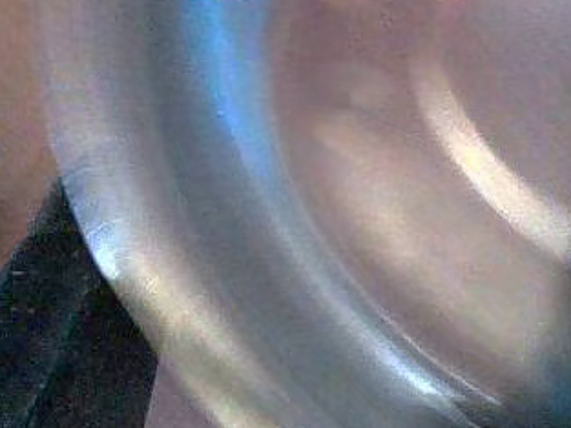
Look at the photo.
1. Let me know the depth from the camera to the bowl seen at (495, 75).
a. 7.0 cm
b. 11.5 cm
b
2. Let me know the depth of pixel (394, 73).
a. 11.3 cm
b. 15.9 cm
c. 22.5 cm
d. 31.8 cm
a
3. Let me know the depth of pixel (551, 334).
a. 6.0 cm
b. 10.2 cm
b
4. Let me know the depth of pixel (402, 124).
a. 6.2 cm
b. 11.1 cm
b
